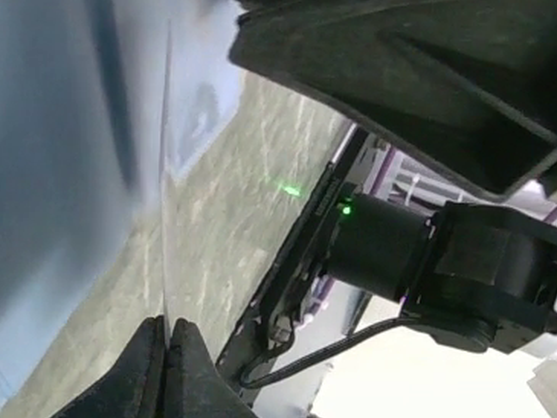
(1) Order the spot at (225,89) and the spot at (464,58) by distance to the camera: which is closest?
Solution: The spot at (464,58)
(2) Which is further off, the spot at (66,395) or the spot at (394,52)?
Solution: The spot at (66,395)
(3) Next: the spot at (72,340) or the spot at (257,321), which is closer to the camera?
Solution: The spot at (72,340)
